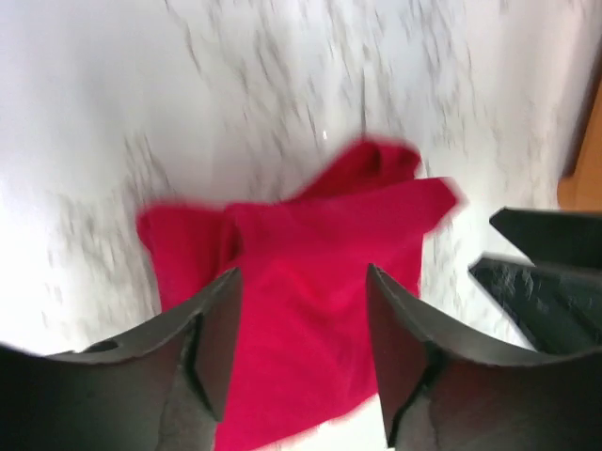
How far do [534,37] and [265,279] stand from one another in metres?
0.345

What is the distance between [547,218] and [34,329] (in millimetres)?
304

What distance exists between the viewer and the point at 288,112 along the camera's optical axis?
23.5cm

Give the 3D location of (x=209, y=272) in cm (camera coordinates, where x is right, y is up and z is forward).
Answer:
(-5.4, -2.6, 20.5)

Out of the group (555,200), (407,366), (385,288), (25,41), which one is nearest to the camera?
(407,366)

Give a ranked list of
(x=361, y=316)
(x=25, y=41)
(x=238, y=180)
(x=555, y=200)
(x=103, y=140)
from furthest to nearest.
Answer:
1. (x=555, y=200)
2. (x=361, y=316)
3. (x=238, y=180)
4. (x=103, y=140)
5. (x=25, y=41)

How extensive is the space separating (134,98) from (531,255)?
0.835 ft

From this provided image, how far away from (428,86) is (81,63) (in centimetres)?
23.9

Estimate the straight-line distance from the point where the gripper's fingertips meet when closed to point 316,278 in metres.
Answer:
0.074

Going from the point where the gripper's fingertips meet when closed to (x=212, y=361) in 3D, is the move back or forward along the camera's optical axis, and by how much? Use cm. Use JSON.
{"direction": "back", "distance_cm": 5.1}

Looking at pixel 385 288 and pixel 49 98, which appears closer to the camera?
pixel 385 288

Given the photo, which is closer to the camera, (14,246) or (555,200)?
(14,246)

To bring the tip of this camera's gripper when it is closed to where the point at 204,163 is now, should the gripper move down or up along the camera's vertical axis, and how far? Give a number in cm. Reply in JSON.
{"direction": "up", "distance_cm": 5.6}

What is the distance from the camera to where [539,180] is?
42.6 cm

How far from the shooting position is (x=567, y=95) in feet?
1.330

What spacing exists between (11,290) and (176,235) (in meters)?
0.085

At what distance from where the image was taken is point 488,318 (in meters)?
0.462

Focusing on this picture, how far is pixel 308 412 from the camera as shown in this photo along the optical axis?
0.263m

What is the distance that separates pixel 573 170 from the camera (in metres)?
0.464

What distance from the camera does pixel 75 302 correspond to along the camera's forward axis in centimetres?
20.2

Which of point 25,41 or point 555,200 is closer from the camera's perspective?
point 25,41

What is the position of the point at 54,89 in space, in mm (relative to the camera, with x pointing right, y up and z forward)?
(-117, 64, 170)

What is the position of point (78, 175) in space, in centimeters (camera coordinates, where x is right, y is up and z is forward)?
(-11.5, 2.6, 18.5)

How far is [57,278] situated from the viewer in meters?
0.194

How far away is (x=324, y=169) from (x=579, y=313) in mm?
168

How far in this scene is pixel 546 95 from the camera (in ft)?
1.256

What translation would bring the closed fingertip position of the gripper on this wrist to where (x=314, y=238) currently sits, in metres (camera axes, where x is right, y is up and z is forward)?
(0.006, 0.012, 0.064)
